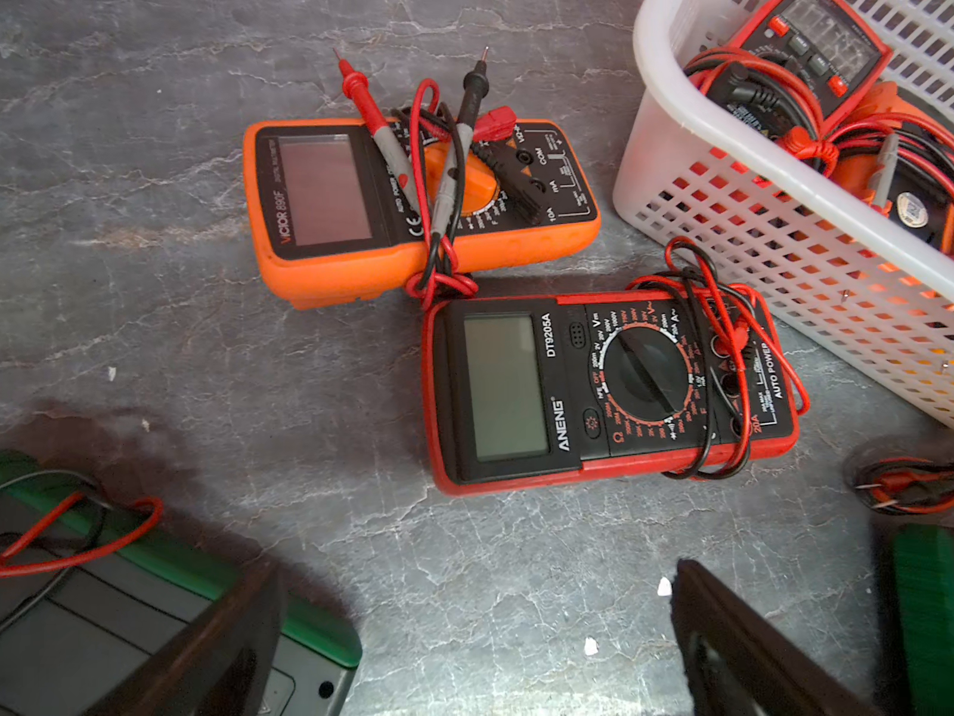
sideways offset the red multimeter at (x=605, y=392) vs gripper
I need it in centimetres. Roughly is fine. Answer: 6 centimetres to the right.
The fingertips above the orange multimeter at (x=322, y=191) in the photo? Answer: No.
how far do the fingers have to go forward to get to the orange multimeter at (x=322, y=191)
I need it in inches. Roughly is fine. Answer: 5 inches.
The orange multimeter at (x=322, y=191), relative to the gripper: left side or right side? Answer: Left.
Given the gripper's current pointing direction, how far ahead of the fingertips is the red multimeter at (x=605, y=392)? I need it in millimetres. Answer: 102 millimetres.
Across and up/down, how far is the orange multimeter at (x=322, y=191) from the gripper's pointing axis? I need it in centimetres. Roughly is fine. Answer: 7 centimetres to the left, 7 centimetres up.
